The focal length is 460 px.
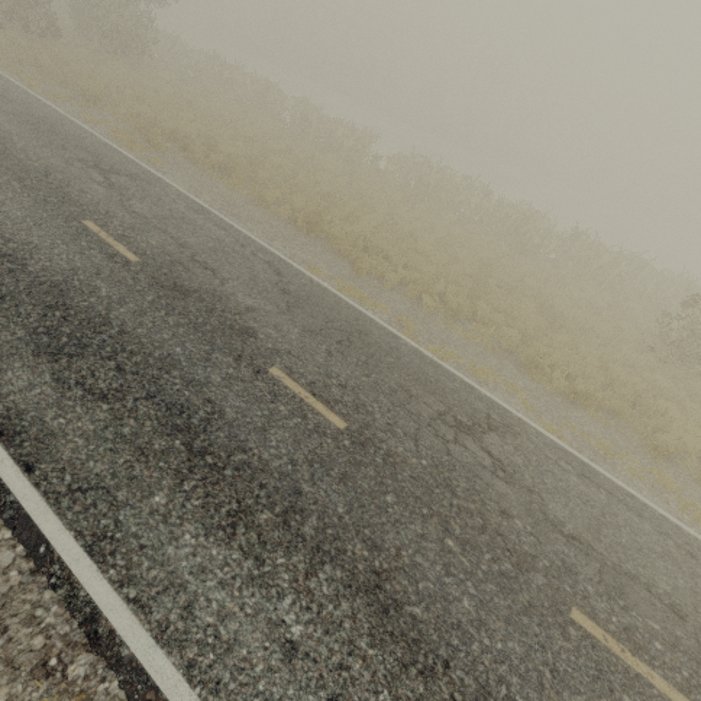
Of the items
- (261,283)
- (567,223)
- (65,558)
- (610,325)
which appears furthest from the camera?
(567,223)

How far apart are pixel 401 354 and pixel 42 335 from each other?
6.15 m

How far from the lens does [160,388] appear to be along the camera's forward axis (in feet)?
19.8

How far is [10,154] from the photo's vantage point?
9862mm

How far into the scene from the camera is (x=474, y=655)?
4.82 m

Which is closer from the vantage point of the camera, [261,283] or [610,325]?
[261,283]

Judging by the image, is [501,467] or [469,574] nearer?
[469,574]

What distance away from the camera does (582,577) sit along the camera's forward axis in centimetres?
624

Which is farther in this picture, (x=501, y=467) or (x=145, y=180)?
(x=145, y=180)

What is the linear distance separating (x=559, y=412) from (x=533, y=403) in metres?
0.62

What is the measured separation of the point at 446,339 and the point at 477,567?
6.11 metres

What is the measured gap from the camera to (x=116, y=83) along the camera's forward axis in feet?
60.2

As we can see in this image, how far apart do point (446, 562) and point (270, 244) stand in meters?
8.66

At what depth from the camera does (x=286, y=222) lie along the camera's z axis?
44.2 feet

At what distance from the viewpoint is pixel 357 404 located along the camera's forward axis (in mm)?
7330

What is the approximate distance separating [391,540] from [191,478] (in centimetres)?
243

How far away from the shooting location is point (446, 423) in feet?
25.9

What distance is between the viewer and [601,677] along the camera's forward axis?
17.0ft

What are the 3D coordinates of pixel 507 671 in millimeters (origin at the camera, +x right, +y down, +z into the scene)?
(1551, 3201, 4825)

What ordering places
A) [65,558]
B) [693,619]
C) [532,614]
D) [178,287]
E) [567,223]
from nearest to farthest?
[65,558]
[532,614]
[693,619]
[178,287]
[567,223]

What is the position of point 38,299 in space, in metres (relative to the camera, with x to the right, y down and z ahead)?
(-4.64, -0.77, 6.53)

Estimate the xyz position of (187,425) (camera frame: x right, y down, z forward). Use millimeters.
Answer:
(-2072, 940, 5745)
